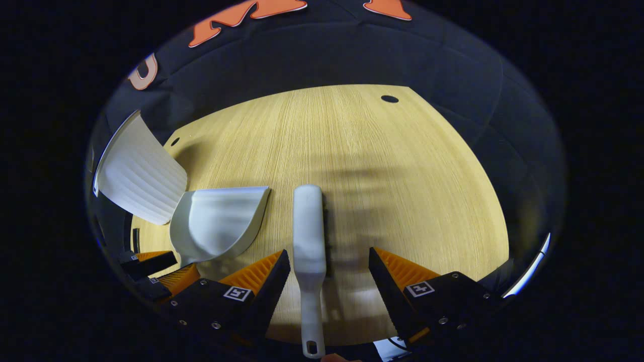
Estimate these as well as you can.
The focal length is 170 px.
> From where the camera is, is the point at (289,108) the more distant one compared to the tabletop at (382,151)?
yep
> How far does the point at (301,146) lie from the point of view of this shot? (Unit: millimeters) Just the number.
306
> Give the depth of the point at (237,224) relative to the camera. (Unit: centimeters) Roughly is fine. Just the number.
22
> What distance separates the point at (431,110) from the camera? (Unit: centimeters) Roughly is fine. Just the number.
36
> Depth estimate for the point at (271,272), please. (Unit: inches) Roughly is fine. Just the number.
4
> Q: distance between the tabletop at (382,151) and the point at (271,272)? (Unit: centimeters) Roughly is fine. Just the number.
28
